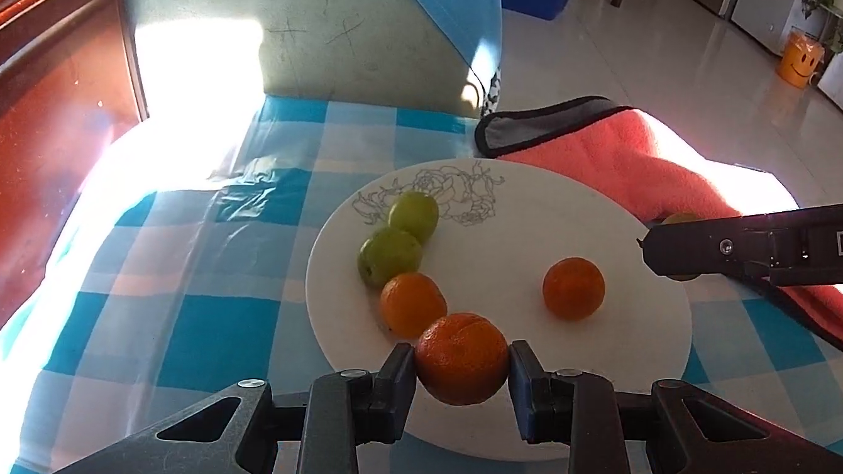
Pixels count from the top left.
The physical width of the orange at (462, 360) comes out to 3 cm.
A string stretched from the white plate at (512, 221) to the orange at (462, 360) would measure 17 cm.
